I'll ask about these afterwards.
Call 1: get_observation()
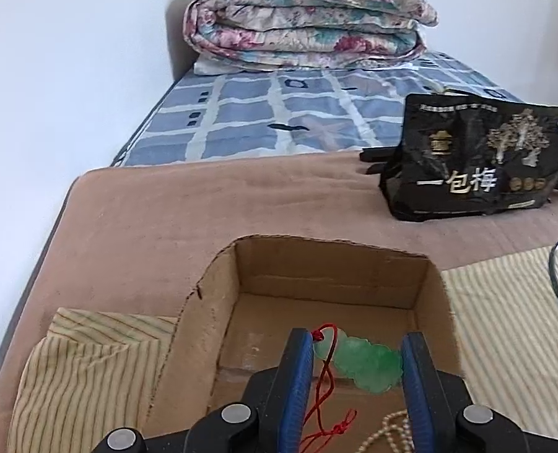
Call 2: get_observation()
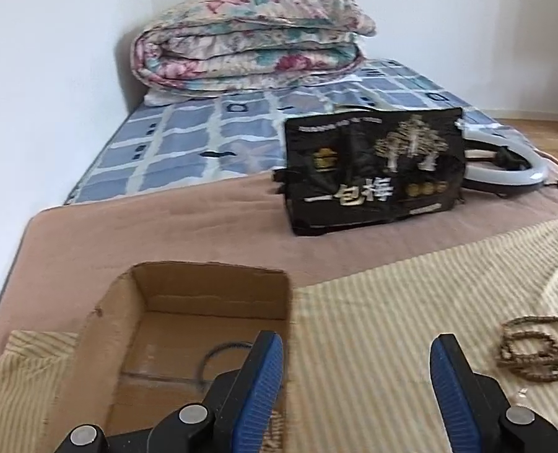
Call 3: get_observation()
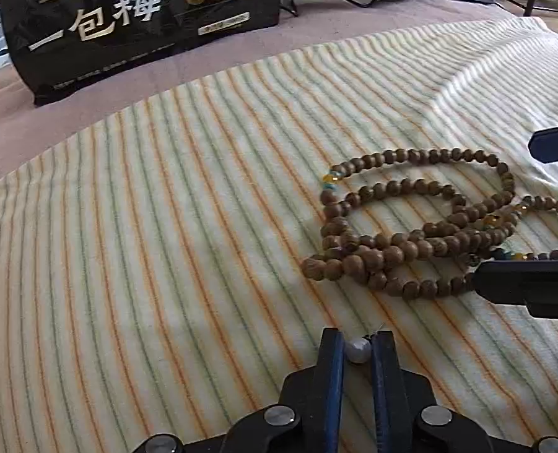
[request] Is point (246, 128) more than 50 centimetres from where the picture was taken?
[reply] no
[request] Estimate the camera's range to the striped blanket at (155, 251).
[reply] ~15.4 centimetres
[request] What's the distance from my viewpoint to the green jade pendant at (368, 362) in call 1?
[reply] ~11.7 centimetres
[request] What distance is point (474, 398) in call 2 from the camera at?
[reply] ~7.4 centimetres
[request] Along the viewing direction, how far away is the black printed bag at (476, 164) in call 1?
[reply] ~39.3 centimetres
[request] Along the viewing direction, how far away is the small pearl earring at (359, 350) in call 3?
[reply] ~11.5 centimetres
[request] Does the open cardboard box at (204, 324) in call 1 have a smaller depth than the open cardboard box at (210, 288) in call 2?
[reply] yes
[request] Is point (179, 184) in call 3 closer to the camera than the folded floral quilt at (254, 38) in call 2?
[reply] yes
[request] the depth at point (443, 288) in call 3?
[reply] ~13.0 centimetres
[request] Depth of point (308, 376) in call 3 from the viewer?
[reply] ~9.8 centimetres
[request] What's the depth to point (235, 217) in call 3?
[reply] ~16.2 centimetres
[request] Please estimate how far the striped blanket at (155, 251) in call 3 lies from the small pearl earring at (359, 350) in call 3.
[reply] ~9.1 centimetres
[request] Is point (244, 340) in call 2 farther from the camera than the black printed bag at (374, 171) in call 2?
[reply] no
